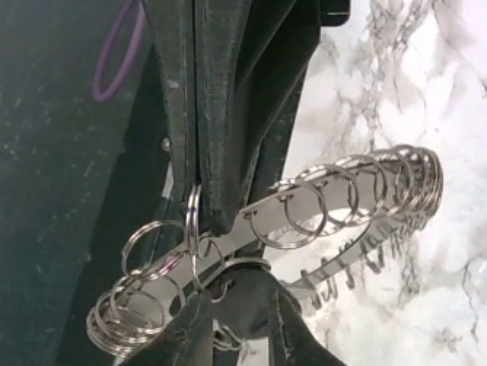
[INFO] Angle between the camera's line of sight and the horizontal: 59°
